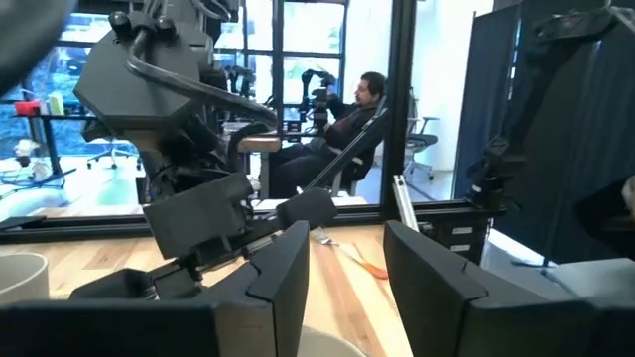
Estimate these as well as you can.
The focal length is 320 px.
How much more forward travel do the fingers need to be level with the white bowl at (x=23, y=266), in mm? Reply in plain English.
The white bowl at (x=23, y=266): 163 mm.
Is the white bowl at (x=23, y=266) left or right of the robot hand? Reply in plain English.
Going by the photo, left.
